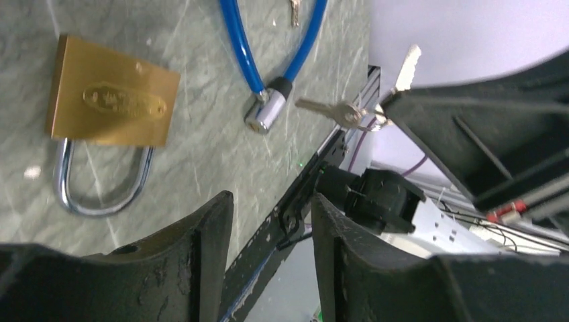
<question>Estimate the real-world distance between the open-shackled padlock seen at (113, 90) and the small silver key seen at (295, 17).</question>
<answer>The distance is about 8.2 inches.</answer>
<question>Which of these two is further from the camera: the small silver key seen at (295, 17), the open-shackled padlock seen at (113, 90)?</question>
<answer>Probably the small silver key.</answer>
